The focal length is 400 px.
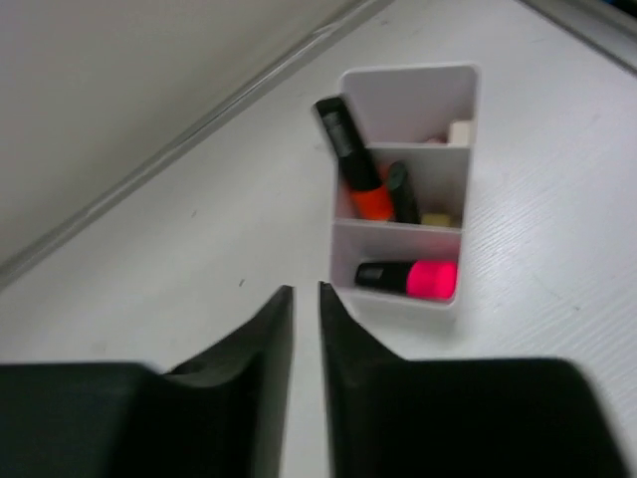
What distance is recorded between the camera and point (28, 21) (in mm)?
337

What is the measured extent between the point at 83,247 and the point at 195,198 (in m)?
0.17

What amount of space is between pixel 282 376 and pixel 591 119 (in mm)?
378

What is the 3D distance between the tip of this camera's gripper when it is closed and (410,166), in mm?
172

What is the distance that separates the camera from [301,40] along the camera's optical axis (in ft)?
1.67

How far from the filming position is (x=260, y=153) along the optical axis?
456 mm

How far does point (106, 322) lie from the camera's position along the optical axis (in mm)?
444

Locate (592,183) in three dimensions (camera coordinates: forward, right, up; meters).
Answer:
(0.327, 0.229, 0.049)

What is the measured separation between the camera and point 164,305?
426 millimetres

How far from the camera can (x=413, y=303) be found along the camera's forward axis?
0.27 m

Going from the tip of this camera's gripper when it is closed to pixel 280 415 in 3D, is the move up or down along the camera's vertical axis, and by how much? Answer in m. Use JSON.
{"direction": "down", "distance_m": 0.027}

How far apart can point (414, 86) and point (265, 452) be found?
0.848 ft

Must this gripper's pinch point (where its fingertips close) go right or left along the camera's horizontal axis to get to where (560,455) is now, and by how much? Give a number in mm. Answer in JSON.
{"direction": "right", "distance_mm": 23}

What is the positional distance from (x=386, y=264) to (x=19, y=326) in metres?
0.47

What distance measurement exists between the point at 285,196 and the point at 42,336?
1.121 feet

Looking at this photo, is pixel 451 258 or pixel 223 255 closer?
pixel 451 258

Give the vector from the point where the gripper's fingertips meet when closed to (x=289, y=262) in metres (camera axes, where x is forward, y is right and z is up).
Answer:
(0.245, -0.026, -0.001)

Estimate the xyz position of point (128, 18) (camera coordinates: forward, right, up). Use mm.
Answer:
(377, -186, 216)

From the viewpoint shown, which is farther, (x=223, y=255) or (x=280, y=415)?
(x=223, y=255)

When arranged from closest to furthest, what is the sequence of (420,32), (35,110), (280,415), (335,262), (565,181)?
1. (280,415)
2. (335,262)
3. (565,181)
4. (35,110)
5. (420,32)

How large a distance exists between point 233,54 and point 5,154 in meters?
0.28

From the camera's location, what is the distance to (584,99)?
0.35 meters

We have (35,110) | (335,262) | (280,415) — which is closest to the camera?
(280,415)

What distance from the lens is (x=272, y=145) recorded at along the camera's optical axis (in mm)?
455

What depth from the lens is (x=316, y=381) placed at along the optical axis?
1.130ft

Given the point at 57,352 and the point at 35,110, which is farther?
the point at 57,352

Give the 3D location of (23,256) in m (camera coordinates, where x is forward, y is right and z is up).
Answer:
(0.535, -0.408, -0.020)
